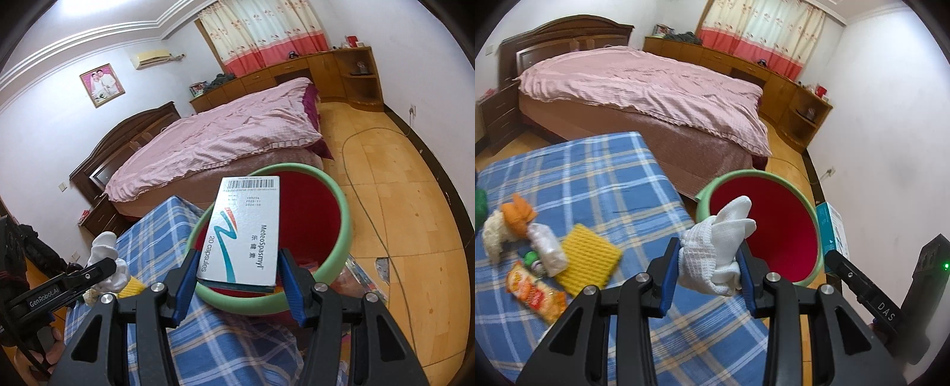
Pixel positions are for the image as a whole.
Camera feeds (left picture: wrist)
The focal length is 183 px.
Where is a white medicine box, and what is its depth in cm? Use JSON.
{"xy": [243, 233], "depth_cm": 11.6}
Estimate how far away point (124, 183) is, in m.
1.439
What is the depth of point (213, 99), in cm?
289.8
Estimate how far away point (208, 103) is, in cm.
298.1
